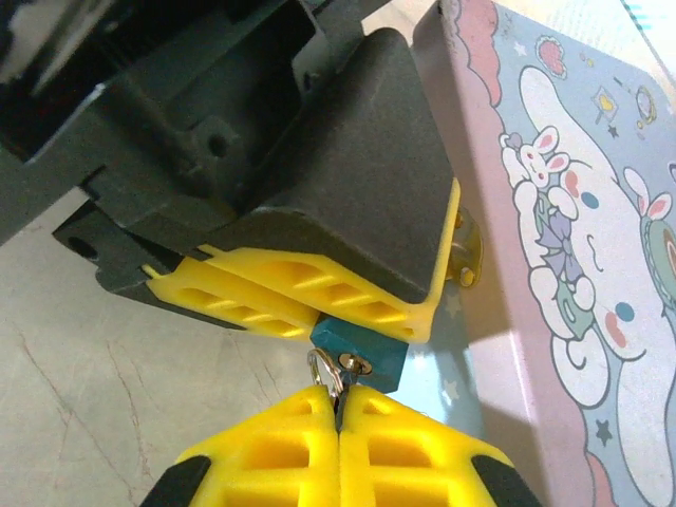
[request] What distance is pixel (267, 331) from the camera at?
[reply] 10.1 cm
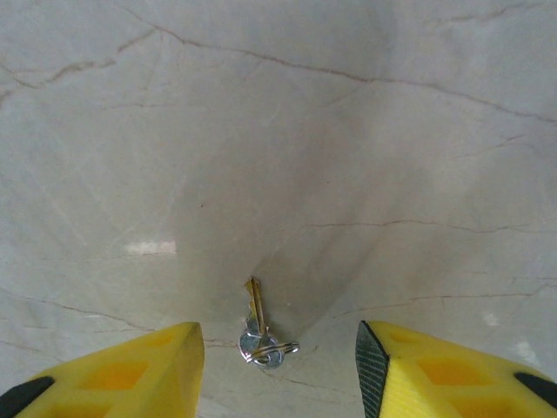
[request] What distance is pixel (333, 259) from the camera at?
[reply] 8.8 cm
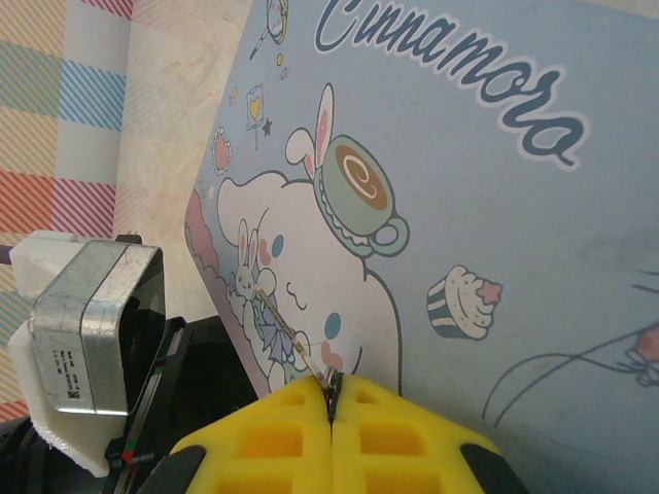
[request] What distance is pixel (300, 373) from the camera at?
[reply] 11.7 cm
